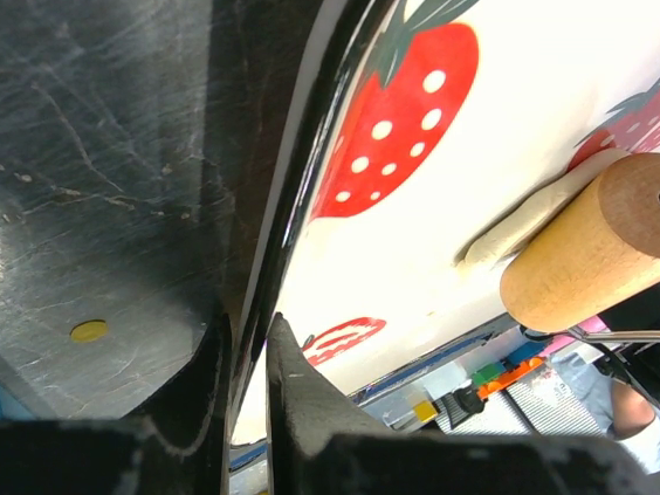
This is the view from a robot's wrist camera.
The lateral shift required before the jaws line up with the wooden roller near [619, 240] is 0.125 m right.
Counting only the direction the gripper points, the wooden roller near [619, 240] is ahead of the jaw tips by 0.033 m.
